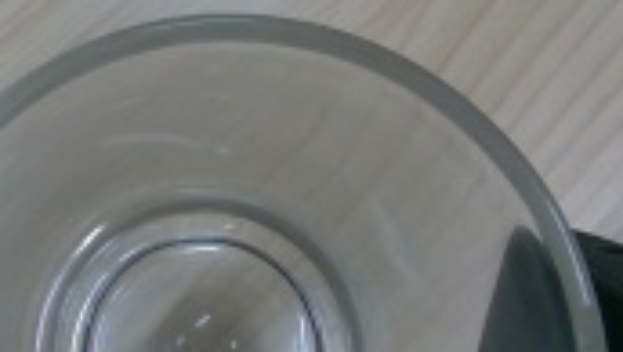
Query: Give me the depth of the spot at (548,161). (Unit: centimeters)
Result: 20.4
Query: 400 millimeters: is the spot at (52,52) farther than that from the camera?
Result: no
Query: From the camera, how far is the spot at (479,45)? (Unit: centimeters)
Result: 20.9
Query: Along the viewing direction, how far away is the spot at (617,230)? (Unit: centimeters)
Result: 20.3
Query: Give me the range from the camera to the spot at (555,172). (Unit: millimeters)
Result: 204
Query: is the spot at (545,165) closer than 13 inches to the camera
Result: yes
